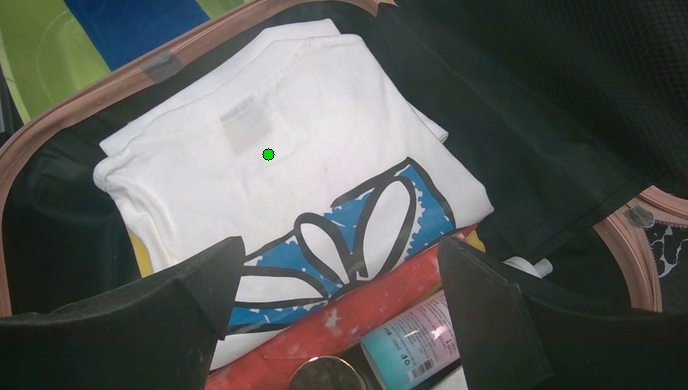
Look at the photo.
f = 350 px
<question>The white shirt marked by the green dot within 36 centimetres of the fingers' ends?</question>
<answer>yes</answer>
